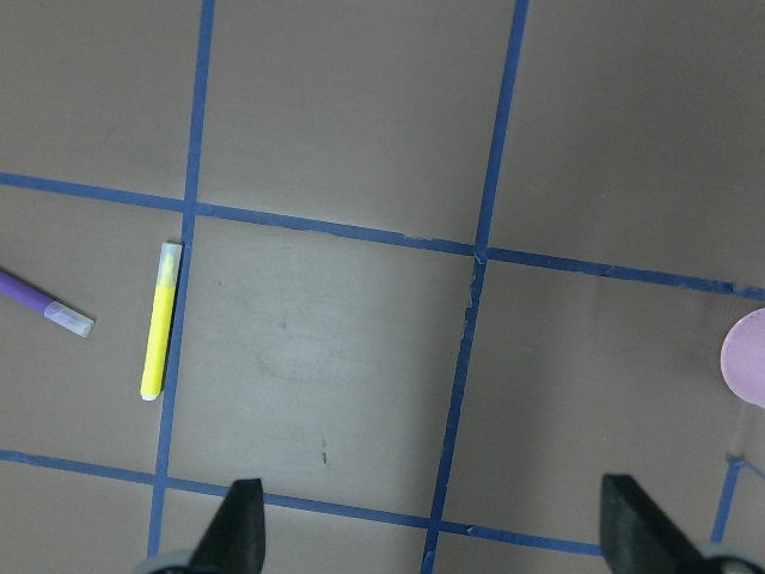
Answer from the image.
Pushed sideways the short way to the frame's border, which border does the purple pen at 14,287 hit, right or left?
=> left
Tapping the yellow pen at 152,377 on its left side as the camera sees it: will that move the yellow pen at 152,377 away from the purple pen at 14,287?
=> yes
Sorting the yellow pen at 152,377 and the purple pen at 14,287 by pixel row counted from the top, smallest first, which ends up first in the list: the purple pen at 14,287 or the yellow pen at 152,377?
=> the purple pen
